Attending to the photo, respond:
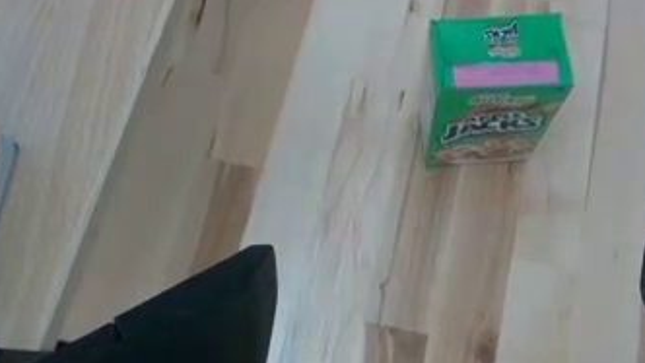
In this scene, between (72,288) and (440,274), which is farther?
(440,274)

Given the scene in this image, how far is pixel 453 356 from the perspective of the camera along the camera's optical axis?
1.278ft

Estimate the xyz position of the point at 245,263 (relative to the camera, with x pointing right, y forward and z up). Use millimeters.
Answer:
(-11, 100, -13)

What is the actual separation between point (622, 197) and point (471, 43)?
0.178 meters

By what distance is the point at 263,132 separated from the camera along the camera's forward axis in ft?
1.465

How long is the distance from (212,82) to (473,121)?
0.201 metres

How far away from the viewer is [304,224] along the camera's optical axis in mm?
424

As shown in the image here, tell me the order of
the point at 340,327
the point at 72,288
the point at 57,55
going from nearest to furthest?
the point at 72,288, the point at 57,55, the point at 340,327

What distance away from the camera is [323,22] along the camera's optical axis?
470 mm

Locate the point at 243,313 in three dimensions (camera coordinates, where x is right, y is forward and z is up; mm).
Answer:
(-11, 94, -19)

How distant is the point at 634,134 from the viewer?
1.386 ft

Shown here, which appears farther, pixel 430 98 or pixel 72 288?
pixel 430 98

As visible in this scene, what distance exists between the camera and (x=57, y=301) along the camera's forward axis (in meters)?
0.269

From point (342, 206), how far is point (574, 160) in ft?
0.538

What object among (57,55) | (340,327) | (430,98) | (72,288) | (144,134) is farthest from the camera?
(144,134)

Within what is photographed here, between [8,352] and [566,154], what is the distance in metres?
0.345

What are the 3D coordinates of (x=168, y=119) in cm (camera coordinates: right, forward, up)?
(-10.6, 45.6, 4.4)

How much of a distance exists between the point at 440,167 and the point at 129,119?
0.706 ft

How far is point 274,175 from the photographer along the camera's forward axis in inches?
17.17

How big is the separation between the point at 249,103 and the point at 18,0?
6.70 inches

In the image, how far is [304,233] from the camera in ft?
1.384

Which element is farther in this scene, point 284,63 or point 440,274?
point 284,63

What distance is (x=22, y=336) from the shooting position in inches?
10.45
